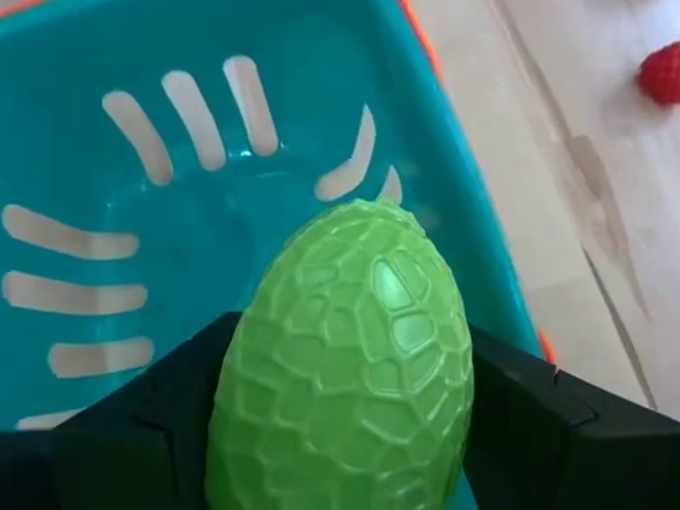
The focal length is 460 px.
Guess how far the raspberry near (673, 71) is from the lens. 0.215 m
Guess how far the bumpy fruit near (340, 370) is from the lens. 0.069 m
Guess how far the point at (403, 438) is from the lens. 0.069 m
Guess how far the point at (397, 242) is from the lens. 0.083 m
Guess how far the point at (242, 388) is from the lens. 0.071 m
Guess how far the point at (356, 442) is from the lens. 0.067 m
